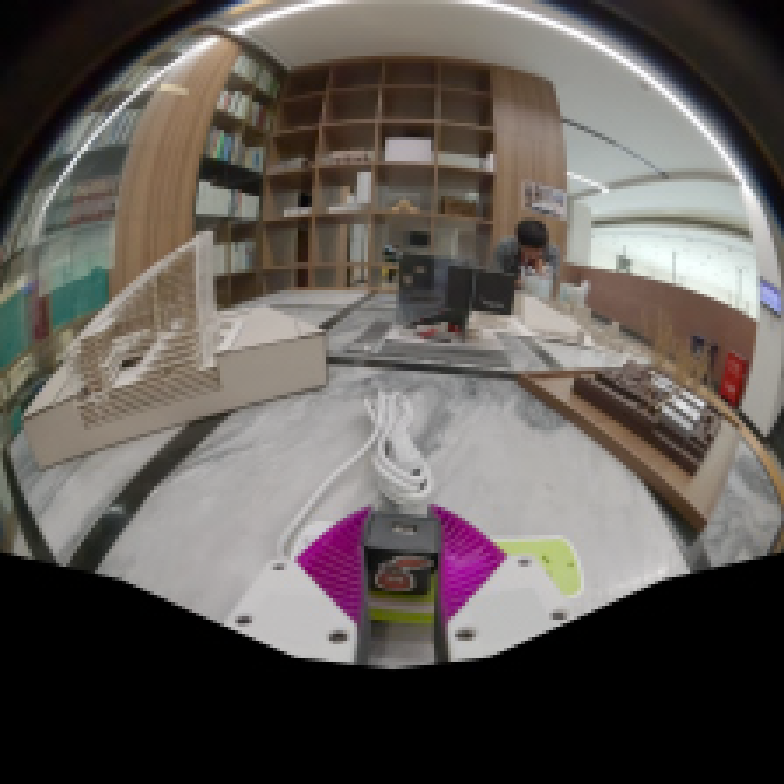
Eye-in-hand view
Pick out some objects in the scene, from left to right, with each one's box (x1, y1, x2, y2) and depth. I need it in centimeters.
- white cable: [276, 392, 434, 560], 24.7 cm
- white box: [385, 136, 434, 164], 223.7 cm
- lime green plastic object: [494, 539, 584, 598], 16.7 cm

